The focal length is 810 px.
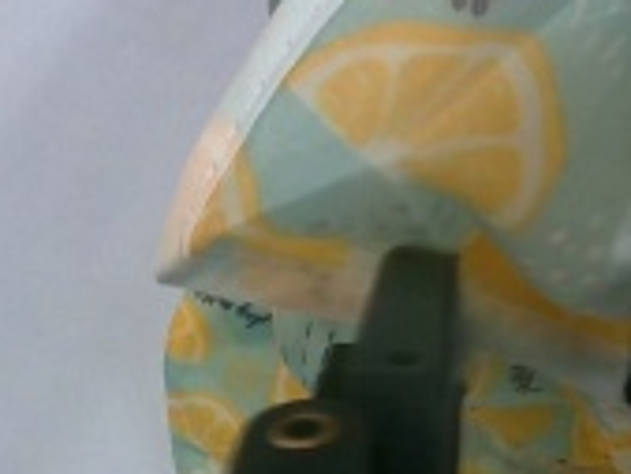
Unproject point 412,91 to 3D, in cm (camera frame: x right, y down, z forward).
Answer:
(1.2, -1.7, 9.5)

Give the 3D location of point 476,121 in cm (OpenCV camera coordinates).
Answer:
(1.9, -1.3, 9.3)

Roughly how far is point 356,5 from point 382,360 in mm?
45

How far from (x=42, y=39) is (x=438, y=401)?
0.303 meters

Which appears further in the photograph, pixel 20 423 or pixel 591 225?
pixel 20 423

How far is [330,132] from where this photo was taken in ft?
0.325

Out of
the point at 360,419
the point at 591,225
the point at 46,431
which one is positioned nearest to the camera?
the point at 360,419

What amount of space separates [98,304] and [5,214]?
0.049m

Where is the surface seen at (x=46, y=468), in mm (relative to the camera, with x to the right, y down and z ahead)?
(-82, 73, 273)

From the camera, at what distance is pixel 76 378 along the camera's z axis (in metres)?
0.284

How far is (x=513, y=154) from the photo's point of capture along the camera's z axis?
0.093 m

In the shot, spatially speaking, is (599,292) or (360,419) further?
(599,292)

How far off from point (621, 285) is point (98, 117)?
260 mm

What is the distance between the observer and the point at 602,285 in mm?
98

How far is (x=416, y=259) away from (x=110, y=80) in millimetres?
254

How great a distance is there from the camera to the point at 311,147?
0.100 metres

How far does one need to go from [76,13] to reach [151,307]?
0.425ft

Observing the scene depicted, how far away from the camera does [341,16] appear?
10.0 centimetres

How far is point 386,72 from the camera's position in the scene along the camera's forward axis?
0.318 feet

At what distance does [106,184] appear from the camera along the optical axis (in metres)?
0.313

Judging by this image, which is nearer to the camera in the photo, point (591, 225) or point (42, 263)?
point (591, 225)

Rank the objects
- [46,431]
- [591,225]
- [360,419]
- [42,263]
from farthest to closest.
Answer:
1. [42,263]
2. [46,431]
3. [591,225]
4. [360,419]

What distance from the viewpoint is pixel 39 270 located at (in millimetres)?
301
